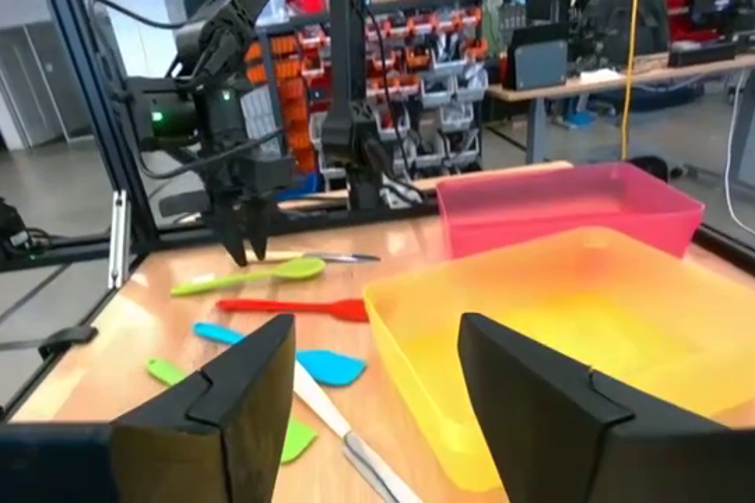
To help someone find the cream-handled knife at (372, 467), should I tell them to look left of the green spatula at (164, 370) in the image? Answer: no
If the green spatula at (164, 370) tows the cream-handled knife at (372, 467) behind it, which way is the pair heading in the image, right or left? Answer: left
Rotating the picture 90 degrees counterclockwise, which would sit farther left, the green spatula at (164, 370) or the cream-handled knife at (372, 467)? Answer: the green spatula
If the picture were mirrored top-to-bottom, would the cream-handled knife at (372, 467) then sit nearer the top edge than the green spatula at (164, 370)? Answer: yes
